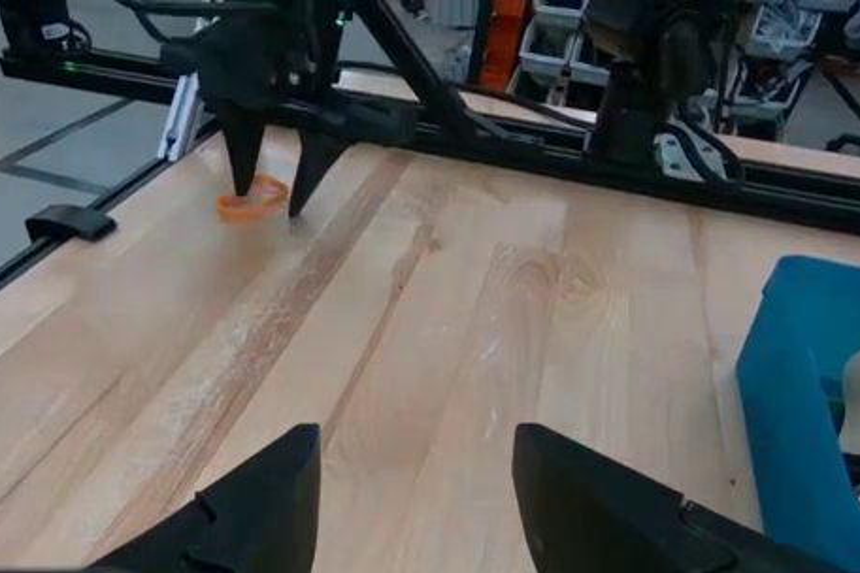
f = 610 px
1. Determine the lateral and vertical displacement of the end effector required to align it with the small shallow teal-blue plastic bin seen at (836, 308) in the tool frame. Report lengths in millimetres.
The in-plane displacement from the gripper axis to the small shallow teal-blue plastic bin seen at (836, 308) amounts to 250 millimetres to the right and 42 millimetres down.
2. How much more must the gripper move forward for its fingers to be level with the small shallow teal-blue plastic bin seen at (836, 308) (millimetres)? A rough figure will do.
Along the tool axis, the small shallow teal-blue plastic bin seen at (836, 308) sits beyond the tool tip by 220 millimetres.
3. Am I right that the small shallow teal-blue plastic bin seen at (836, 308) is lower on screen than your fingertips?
No.
